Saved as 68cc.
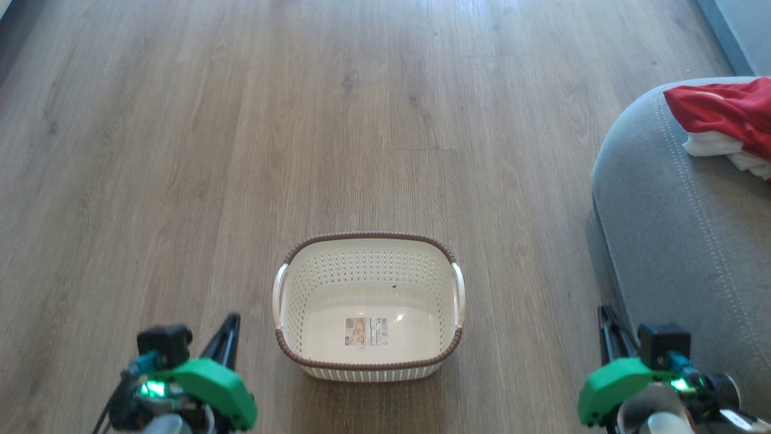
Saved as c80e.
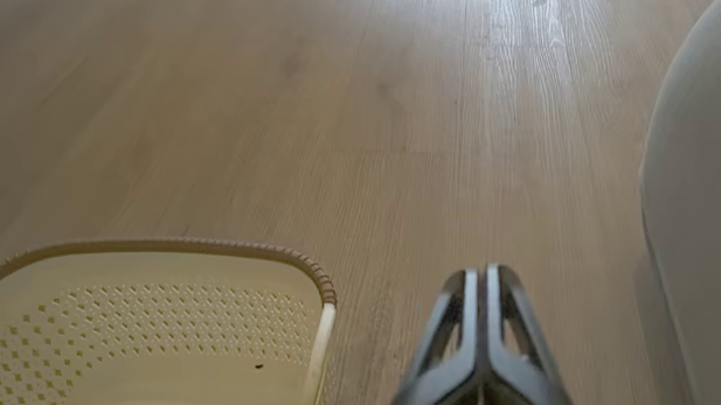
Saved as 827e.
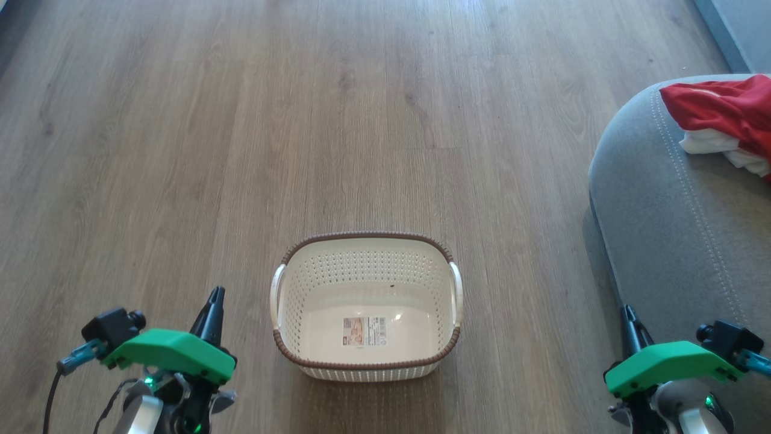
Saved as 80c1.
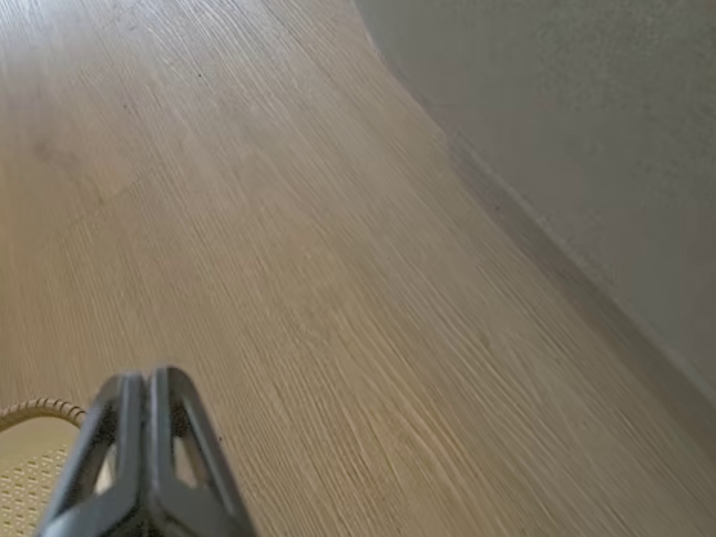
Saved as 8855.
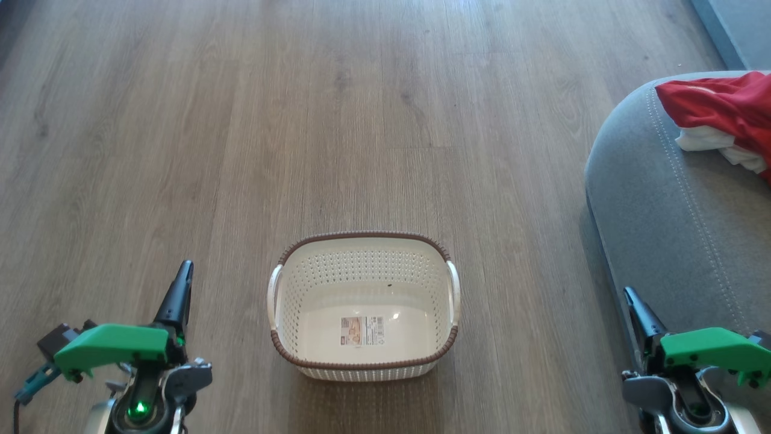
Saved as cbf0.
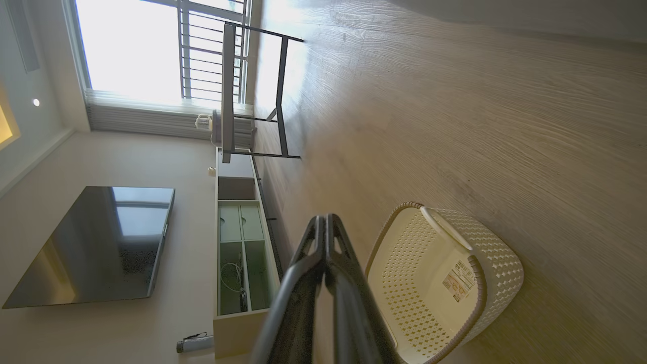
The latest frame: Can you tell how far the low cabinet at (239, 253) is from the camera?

Approximately 167.9 cm.

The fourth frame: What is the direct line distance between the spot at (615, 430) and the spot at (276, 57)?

48.9 cm

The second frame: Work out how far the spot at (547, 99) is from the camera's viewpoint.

Roughly 86.7 cm from the viewpoint.

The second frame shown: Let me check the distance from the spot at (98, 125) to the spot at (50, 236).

I get 22.2 cm.

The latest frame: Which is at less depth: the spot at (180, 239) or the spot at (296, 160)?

Looks like the spot at (296, 160).

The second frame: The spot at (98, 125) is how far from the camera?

It's roughly 94.7 cm from the lens.

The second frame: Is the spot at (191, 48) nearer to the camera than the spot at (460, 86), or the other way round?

That would be the spot at (460, 86).

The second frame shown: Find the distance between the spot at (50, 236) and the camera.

Roughly 78.9 cm from the viewpoint.

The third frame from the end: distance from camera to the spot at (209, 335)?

About 64.8 cm from the camera.

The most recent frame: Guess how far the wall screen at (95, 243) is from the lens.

Estimated at 172.8 cm.

